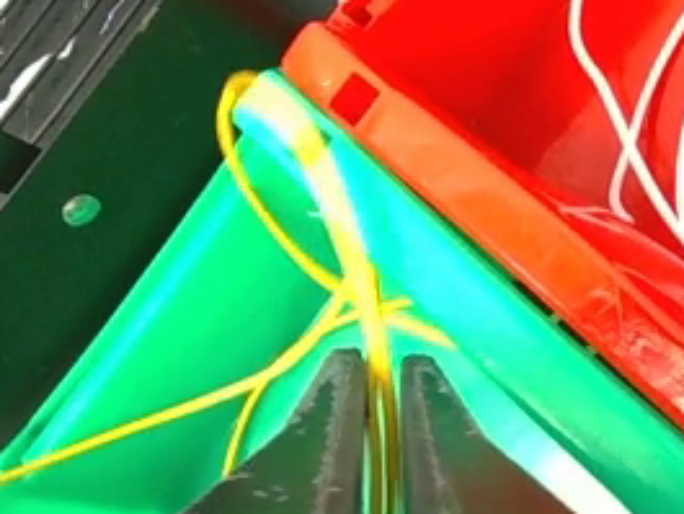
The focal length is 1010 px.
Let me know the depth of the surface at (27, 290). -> It's about 8.7 inches away.
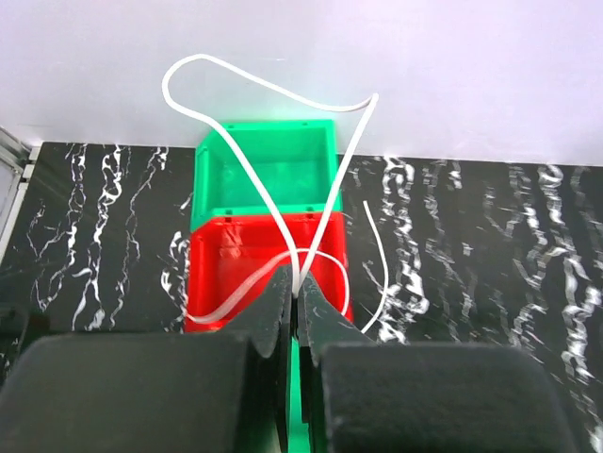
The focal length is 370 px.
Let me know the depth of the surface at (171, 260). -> It's about 18.3 inches away.
